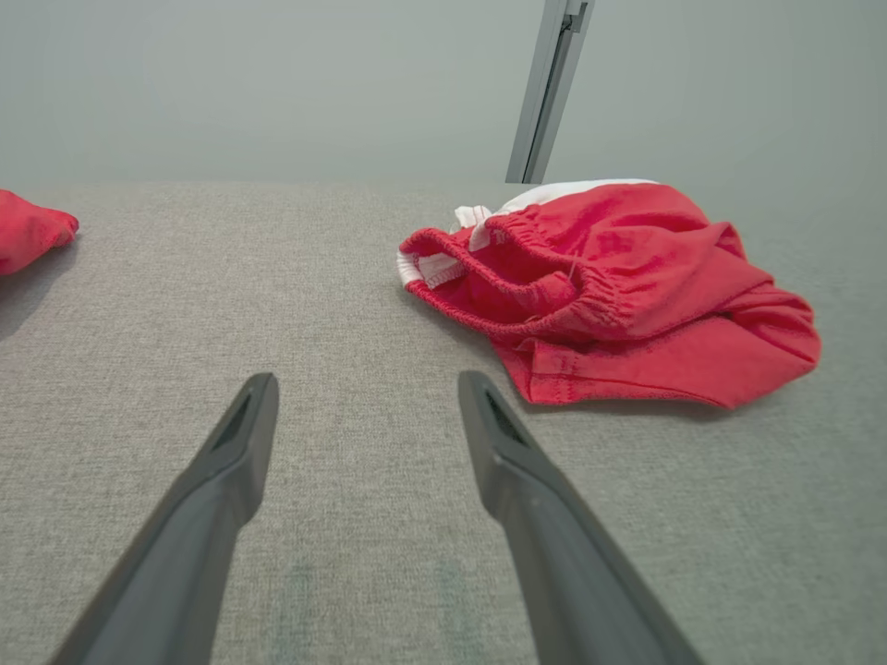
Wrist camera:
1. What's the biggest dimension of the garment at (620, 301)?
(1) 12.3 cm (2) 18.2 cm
(2) 18.2 cm
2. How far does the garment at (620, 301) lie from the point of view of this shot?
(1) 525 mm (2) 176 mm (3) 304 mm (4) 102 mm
(2) 176 mm
